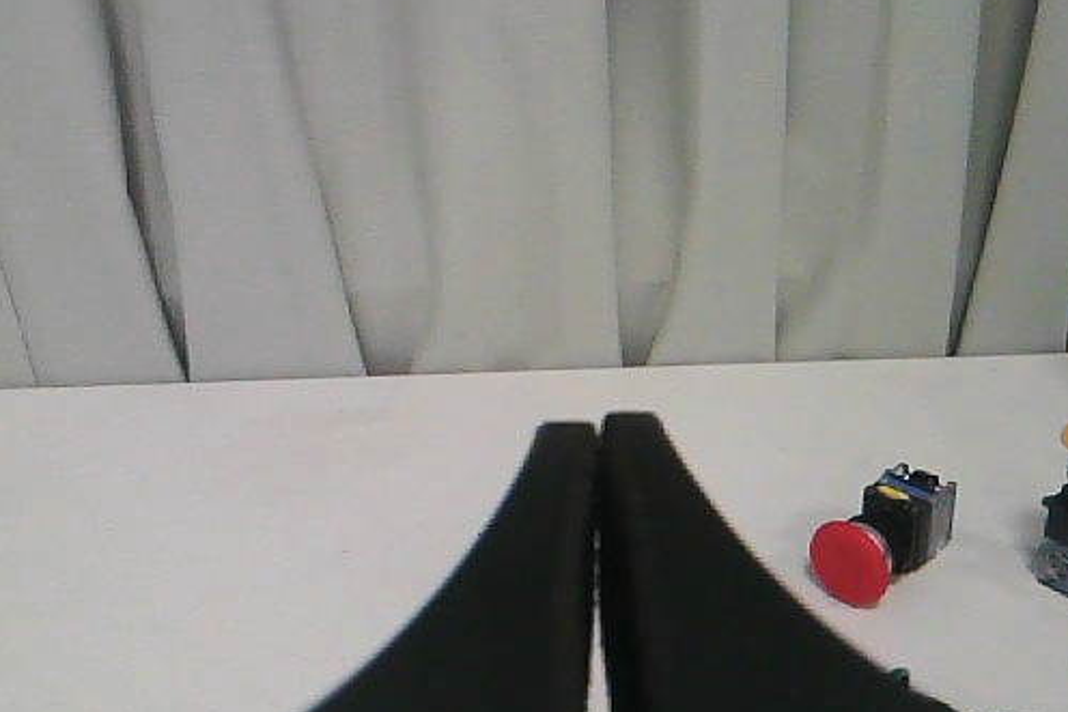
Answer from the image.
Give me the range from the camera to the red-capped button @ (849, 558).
468 mm

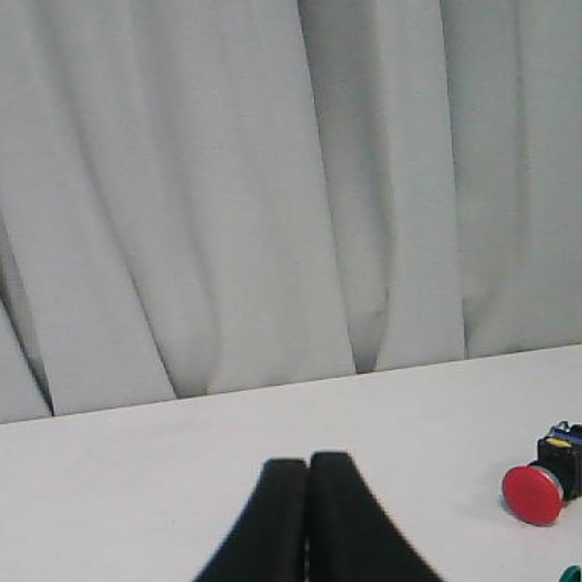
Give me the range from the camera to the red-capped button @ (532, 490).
463 mm

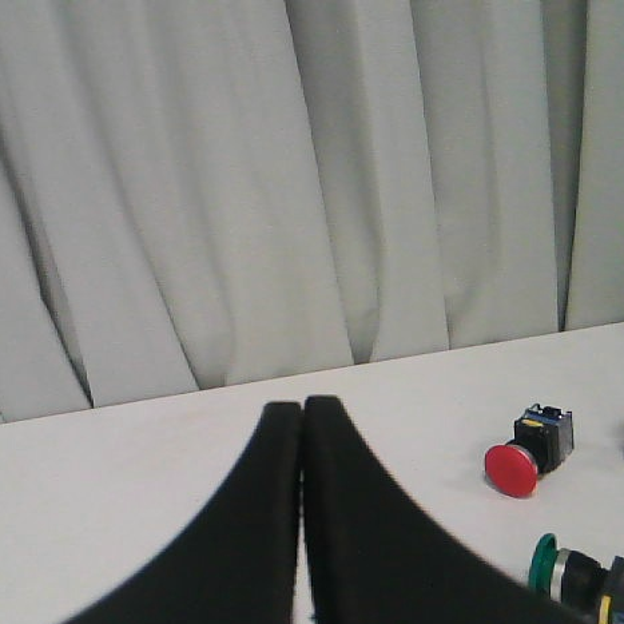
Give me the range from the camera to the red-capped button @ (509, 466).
461 mm

